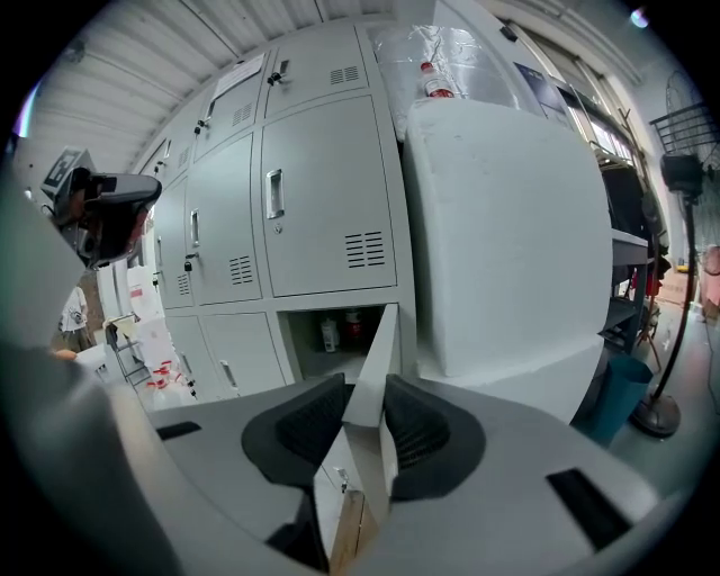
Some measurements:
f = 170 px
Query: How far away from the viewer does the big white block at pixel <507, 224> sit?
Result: Roughly 213 mm from the viewpoint.
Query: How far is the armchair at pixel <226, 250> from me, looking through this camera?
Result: I can't tell, because I don't see any armchair.
